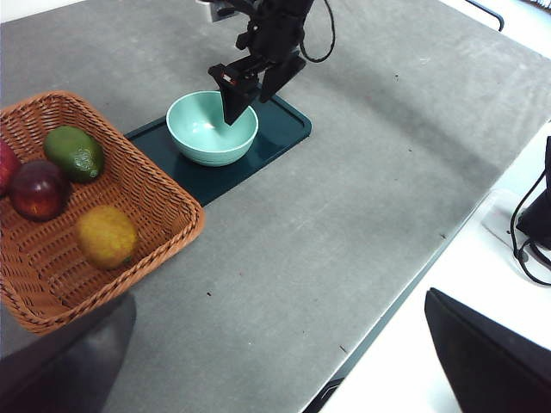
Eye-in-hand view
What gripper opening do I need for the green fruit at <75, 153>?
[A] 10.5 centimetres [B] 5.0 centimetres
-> [B] 5.0 centimetres
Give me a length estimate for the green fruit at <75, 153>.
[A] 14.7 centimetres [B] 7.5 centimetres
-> [B] 7.5 centimetres
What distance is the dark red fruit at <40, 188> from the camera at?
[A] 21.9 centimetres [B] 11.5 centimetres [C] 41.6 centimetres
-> [C] 41.6 centimetres
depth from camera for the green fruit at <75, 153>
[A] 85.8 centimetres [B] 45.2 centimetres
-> [B] 45.2 centimetres
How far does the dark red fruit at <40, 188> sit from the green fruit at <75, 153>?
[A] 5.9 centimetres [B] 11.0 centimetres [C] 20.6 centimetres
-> [A] 5.9 centimetres
